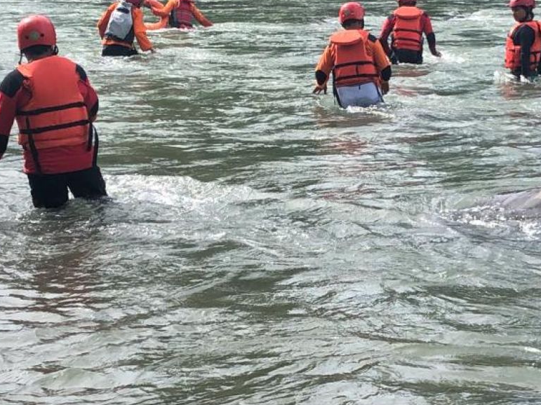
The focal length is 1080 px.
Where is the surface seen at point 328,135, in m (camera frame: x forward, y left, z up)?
(11.71, -0.63, 0.73)

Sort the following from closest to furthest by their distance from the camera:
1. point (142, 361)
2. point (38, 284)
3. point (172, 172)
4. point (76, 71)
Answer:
point (142, 361), point (38, 284), point (76, 71), point (172, 172)

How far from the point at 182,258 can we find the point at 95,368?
6.35 ft

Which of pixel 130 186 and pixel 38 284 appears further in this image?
pixel 130 186

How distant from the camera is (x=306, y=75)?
16265 mm

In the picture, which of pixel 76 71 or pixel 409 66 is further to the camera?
pixel 409 66

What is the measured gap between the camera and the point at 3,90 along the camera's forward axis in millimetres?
7720

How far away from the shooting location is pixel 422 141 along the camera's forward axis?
1121 centimetres

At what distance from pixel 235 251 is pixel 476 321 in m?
2.07

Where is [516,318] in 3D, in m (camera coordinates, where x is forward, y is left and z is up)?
(5.91, -1.36, -0.64)

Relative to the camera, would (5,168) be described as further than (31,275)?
Yes

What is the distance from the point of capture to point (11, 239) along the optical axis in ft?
25.8

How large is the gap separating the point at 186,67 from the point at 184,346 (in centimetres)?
1223

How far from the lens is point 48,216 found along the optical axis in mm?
8353

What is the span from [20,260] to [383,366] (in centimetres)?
304

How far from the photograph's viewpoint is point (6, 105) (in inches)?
305

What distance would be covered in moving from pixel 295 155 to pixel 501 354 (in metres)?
5.58

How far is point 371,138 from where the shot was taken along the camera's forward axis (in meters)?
11.5

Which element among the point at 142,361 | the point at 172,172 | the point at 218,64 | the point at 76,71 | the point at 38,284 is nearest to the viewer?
the point at 142,361

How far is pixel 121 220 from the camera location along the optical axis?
8255 millimetres

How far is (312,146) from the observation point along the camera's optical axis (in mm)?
11204

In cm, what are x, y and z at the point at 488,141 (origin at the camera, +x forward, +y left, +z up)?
(1112, -225, 63)

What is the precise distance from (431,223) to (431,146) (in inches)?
121
